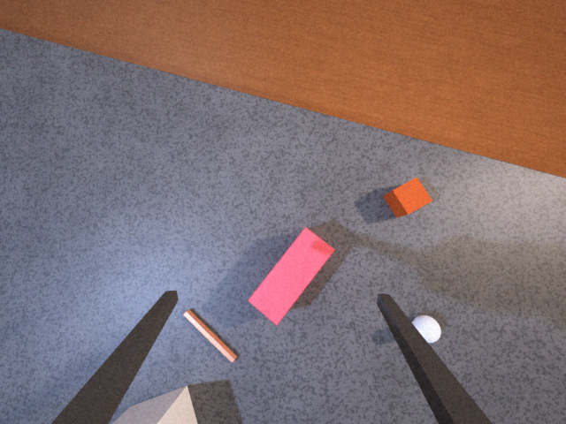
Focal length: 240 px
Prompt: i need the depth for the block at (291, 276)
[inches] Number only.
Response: 8.9

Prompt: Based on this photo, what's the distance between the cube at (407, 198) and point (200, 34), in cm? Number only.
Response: 155.3

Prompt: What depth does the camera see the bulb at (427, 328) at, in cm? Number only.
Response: 23.2

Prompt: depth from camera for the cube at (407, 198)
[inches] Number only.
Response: 9.7

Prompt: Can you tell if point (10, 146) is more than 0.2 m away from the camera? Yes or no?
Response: Yes

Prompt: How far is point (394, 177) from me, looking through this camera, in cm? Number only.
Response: 27.8

